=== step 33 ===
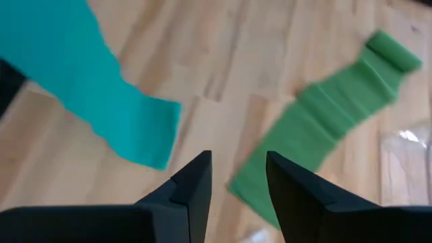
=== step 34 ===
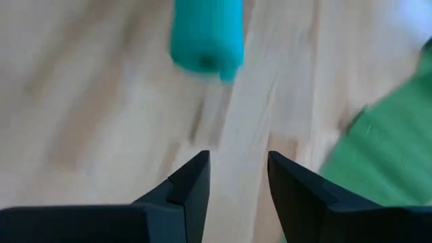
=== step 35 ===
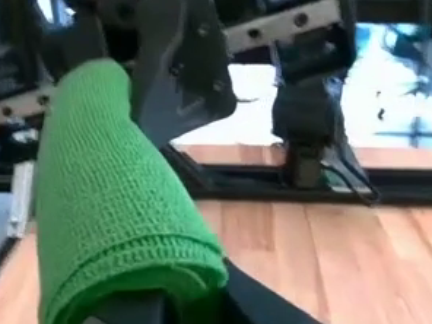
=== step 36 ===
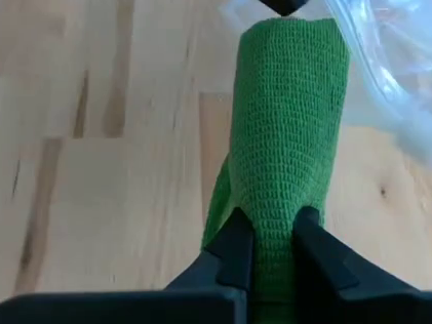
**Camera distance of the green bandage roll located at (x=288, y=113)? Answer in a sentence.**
The camera is 10.1 centimetres from the green bandage roll located at (x=288, y=113).

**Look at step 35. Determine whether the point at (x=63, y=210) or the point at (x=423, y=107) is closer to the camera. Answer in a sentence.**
The point at (x=63, y=210) is closest.

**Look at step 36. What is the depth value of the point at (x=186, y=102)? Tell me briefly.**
Maybe 20.8 centimetres.

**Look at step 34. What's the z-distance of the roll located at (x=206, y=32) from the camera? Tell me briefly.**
Maybe 12.9 centimetres.

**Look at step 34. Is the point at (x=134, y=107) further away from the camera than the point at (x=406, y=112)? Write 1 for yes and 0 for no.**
0

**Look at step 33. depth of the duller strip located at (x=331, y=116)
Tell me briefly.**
36.6 centimetres or so.

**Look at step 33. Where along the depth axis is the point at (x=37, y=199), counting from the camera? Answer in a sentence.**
That's 27.0 centimetres.

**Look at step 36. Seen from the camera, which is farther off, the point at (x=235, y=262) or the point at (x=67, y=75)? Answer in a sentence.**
The point at (x=67, y=75) sits farther back.

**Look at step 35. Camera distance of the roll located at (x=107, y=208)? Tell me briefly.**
9.2 centimetres or so.

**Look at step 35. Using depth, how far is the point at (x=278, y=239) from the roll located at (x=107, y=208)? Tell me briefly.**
Just about 50.2 centimetres.

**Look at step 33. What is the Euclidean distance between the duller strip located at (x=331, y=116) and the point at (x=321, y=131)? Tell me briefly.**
About 3.4 centimetres apart.

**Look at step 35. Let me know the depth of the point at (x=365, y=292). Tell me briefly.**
Roughly 49.9 centimetres.

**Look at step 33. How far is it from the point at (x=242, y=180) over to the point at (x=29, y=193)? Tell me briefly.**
27.3 centimetres

